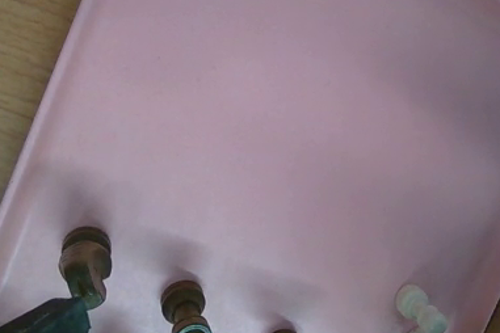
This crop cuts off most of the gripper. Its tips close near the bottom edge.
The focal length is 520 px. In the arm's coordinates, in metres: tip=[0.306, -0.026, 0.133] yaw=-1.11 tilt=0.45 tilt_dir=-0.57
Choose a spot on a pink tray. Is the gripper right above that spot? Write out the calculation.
Pink tray: pixel (297, 116)
Going straight down, the gripper lands at: (212, 176)
Offset right in the image ≈ 0.036 m
Offset up in the image ≈ 0.022 m
Image right, in the arm's axes = (cos(yaw), sin(yaw)) = (cos(-1.11), sin(-1.11)) = (0.445, -0.896)
Image up, in the arm's axes = (-sin(yaw), cos(yaw)) = (0.896, 0.445)
Move = offset right × image right + offset up × image up = 0.036 × (0.445, -0.896) + 0.022 × (0.896, 0.445) = (0.036, -0.022) m
Target = tip + move = (0.306, -0.026) + (0.036, -0.022) = (0.342, -0.048) m
Distance to move = √(0.036² + (-0.022)²) = 0.042 m
Lined up (within 0.02 m)? 0.042 ≥ 0.02, so no
